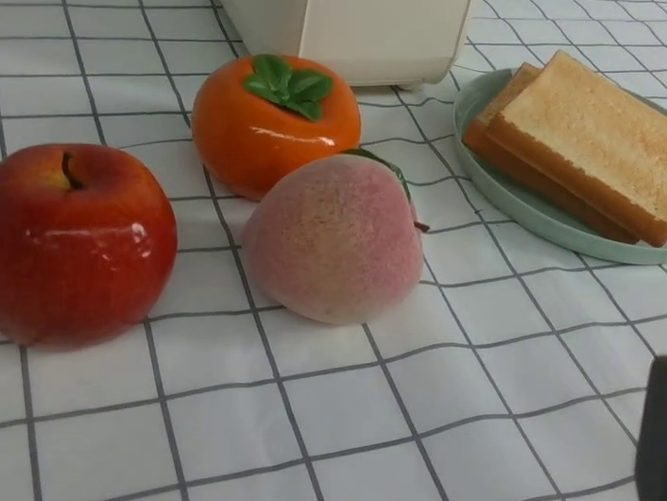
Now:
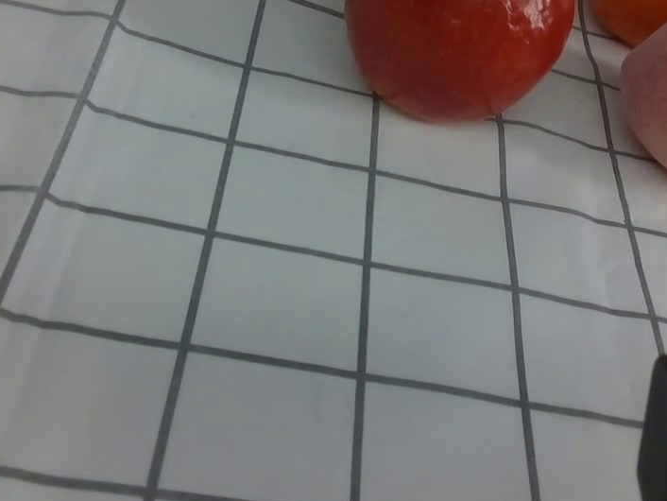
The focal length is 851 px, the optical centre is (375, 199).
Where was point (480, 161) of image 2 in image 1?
[133, 368]
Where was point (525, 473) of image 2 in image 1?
out of view
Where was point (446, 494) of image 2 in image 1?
out of view
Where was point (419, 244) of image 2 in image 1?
[87, 476]
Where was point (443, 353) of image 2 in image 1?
out of view
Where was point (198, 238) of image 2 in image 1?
out of view
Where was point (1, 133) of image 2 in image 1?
out of view
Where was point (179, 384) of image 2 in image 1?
out of view
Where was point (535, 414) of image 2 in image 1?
out of view
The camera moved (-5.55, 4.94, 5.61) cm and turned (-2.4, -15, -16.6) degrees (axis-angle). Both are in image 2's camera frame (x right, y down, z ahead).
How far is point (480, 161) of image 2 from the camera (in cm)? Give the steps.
Same point in image 1: (133, 368)
Lens distortion: small
Corrected for the turn = (133, 368) rotated by (2.4, 15, 16.6) degrees = (329, 284)
Parallax in x = 329 − 480 = -151 px
Pixels from centre = 329 − 375 = -46 px
Depth = (focal length × move right − pixels from centre × move ahead) ÷ parallax = (851 × (-5.55) − (-46) × 5.61) ÷ (-151) = (-4723.05 − (-258.06)) ÷ (-151) = -4464.99 ÷ (-151) = 29.6 cm
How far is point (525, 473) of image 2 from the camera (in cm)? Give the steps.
Same point in image 1: out of view, so can't triangulate
Depth by eye ≈ 22.2 cm
